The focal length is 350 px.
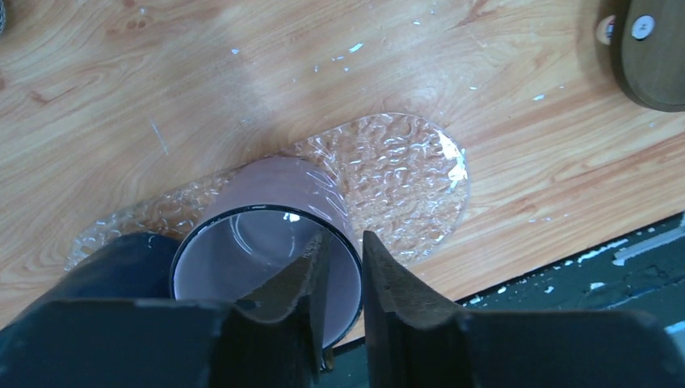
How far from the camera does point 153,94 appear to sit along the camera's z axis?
0.205 meters

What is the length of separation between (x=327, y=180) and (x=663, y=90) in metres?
0.210

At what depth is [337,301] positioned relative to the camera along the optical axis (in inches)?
6.58

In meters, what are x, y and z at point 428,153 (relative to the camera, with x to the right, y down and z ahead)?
(0.054, -0.029, 0.235)

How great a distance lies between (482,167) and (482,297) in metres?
0.117

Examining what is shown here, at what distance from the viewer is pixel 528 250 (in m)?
0.277

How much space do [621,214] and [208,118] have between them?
31.4cm

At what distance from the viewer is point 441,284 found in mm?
282

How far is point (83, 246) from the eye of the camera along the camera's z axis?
0.237 metres

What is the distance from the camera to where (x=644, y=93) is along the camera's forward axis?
0.678 feet

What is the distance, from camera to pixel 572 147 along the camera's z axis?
246 millimetres

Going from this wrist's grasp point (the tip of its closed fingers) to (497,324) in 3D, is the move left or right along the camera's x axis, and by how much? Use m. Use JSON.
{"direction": "right", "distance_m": 0.016}

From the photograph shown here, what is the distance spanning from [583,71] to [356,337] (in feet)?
0.846

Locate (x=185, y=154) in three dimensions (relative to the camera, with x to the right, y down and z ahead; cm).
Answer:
(-10.4, -2.7, 22.1)

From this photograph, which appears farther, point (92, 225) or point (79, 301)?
point (92, 225)

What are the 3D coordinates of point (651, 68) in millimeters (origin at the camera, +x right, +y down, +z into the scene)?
(176, -75, 201)

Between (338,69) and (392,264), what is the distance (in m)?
0.145

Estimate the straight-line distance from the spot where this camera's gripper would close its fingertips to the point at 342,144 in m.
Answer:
0.094

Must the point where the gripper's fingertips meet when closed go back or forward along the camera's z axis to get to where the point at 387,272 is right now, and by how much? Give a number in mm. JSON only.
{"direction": "back", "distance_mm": 52}

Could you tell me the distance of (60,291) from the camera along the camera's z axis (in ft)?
0.589

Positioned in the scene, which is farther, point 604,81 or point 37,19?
point 604,81

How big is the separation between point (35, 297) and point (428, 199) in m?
0.293

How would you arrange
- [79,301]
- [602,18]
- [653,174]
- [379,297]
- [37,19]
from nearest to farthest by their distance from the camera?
[79,301], [379,297], [37,19], [602,18], [653,174]

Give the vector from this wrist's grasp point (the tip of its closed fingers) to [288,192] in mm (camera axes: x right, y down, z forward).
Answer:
(-27, -19, 15)

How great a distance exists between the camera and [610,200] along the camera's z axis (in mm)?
266

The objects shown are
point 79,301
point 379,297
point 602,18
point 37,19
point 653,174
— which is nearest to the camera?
point 79,301

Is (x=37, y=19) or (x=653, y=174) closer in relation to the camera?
(x=37, y=19)
